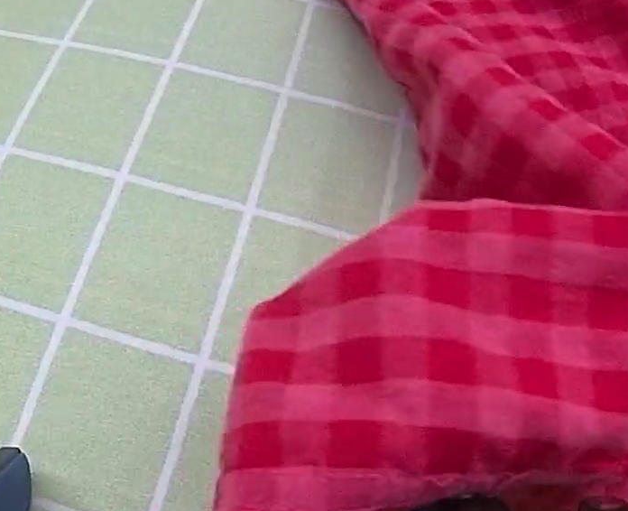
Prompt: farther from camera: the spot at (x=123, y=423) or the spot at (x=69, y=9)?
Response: The spot at (x=69, y=9).

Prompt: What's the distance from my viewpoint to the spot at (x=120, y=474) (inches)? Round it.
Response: ~6 inches.

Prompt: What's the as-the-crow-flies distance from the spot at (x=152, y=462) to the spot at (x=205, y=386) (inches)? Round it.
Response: ~1 inch.

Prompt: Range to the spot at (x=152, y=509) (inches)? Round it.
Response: ~6 inches.

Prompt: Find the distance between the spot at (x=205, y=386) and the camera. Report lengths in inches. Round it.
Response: ~7 inches.

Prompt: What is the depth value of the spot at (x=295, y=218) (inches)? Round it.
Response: ~8 inches.

